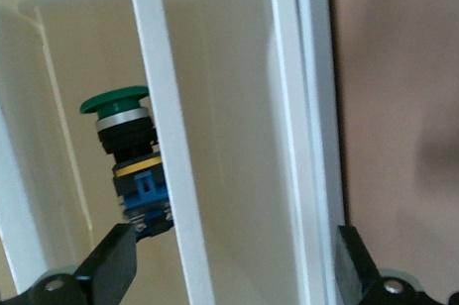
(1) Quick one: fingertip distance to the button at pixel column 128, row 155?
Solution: 7.4 cm.
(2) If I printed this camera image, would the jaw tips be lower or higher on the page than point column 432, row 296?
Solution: Higher.
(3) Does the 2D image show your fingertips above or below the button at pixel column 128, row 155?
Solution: Below.
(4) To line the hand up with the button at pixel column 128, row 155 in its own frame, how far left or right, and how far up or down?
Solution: Left: 5.6 cm; up: 3.3 cm.
